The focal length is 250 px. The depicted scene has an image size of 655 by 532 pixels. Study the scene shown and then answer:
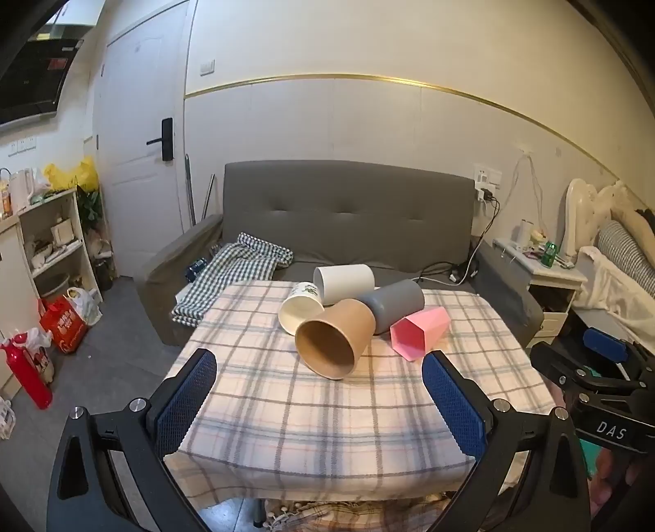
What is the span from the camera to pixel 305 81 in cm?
90.1

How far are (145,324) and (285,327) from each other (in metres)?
1.216

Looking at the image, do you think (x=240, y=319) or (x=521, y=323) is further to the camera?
(x=521, y=323)

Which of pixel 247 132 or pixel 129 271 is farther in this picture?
pixel 129 271

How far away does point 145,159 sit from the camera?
1151 millimetres

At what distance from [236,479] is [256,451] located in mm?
49

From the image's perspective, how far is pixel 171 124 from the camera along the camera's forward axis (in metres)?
1.031

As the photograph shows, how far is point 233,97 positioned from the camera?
0.961 m

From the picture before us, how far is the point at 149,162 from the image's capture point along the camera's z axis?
1.160 meters

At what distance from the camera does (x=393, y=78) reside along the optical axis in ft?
2.761

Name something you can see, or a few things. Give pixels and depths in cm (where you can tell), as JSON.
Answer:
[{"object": "plaid-covered table", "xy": [311, 418], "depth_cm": 26.7}, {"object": "grey sofa", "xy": [348, 217], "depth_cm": 105.9}, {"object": "pink faceted cup", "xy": [420, 332], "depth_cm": 34.9}, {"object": "white cup", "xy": [346, 282], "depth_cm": 45.3}, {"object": "checked cloth", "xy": [233, 278]}, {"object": "grey cup", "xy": [393, 305], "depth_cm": 38.5}]

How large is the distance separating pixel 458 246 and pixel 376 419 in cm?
100.7

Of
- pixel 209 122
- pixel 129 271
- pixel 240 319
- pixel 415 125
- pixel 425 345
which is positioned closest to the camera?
pixel 425 345

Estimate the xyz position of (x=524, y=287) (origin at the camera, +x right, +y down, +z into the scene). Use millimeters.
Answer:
(750, 27, 693)

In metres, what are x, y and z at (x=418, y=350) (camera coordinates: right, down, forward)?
(0.155, 0.108, 0.360)

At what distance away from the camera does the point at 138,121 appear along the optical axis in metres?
1.025

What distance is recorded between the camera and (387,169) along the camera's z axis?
0.980 meters

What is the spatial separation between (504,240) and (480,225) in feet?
0.617
